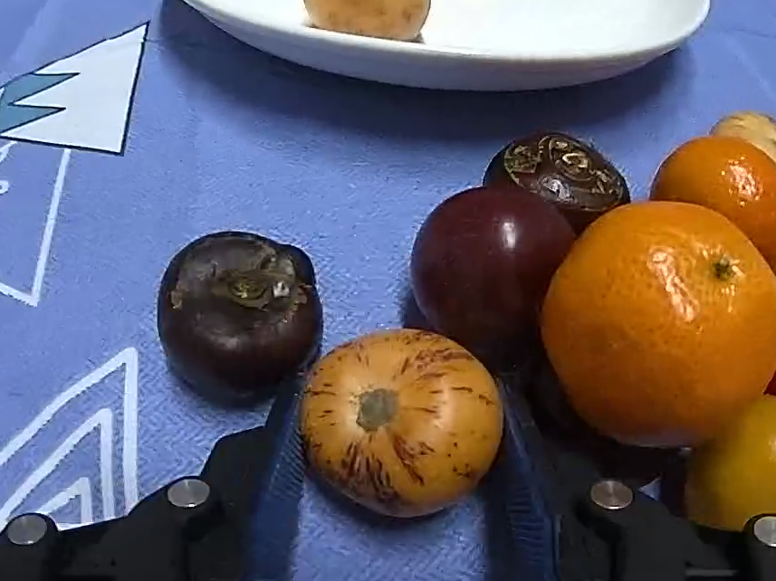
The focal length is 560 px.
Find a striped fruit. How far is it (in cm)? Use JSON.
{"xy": [401, 423], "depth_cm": 9.9}
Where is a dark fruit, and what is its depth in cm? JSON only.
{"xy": [240, 312], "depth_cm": 11.6}
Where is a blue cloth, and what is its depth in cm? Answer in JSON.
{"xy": [236, 138], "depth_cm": 18.0}
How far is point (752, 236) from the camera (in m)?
0.124
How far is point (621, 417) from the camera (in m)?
0.086
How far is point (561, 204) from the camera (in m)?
0.144
